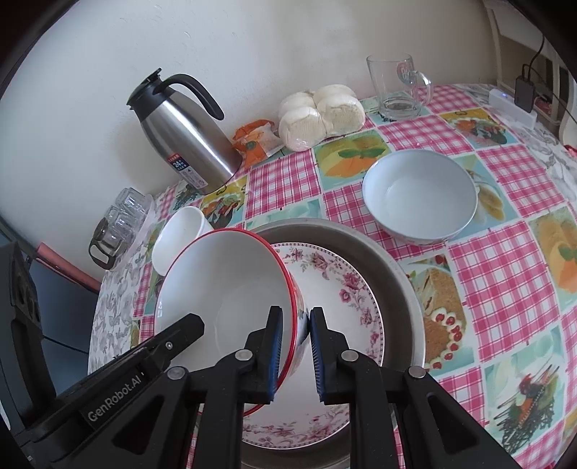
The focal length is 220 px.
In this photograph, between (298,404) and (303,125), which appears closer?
(298,404)

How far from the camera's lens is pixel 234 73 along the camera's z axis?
1.163 feet

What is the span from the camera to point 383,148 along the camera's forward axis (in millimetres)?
284

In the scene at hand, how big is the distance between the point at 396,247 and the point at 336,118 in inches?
9.15

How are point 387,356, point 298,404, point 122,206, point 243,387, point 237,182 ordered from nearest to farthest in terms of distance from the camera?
1. point 243,387
2. point 387,356
3. point 298,404
4. point 237,182
5. point 122,206

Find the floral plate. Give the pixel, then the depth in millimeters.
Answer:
[342,284], 183 millimeters

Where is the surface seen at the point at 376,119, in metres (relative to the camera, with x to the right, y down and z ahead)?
(0.155, -0.247, 0.333)

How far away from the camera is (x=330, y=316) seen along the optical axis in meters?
0.189

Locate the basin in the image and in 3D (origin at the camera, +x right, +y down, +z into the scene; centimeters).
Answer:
(404, 289), at (8.0, 2.5, 14.3)

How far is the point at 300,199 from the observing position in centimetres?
30.8

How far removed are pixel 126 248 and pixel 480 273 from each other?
0.756 meters

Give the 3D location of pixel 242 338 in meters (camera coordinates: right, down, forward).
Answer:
(-0.039, 0.065, 0.159)

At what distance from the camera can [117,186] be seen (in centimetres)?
56.2

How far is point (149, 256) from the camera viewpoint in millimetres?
432

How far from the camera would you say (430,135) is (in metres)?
0.260

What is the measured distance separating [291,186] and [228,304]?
215 millimetres

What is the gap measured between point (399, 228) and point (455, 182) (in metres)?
0.083

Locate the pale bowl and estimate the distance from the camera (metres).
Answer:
(419, 194), 0.200 metres

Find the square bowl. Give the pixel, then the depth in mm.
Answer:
(182, 231), 341 mm

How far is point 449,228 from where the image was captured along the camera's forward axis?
0.549 ft

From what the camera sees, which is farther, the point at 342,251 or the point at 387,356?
the point at 342,251
